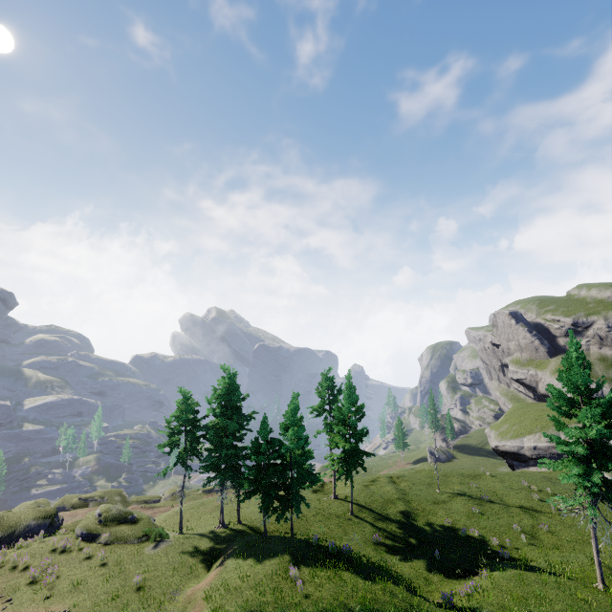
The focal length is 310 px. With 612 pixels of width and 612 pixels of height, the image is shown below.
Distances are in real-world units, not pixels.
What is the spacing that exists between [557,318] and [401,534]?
2408 inches

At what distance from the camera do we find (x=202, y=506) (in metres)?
33.9

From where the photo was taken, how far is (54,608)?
18.0 m

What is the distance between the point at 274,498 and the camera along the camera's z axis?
75.5 ft

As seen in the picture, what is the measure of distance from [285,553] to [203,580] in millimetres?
5214

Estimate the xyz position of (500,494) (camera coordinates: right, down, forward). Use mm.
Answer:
(21224, 20599, 33375)

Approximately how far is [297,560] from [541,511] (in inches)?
1028

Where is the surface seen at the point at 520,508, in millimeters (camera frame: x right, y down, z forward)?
(21431, 20190, 30547)

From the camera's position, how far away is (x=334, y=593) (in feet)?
53.3

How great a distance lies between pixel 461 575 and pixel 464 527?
231 inches

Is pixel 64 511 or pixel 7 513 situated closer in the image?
pixel 7 513

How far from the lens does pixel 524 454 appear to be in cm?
4672

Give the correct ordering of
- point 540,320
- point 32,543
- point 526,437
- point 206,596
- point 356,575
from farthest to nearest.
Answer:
point 540,320 > point 526,437 > point 32,543 > point 356,575 > point 206,596

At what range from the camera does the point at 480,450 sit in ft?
235

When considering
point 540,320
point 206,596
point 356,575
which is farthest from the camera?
point 540,320

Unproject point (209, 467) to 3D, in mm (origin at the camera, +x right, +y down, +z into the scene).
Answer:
(-8445, 14160, 26891)

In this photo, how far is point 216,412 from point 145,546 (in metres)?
10.7

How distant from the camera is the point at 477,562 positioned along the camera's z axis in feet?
73.9

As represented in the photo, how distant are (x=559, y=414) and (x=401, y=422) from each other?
6258 centimetres

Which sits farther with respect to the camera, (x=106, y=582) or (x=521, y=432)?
(x=521, y=432)

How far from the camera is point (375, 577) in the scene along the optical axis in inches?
698

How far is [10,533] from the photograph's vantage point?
87.5ft
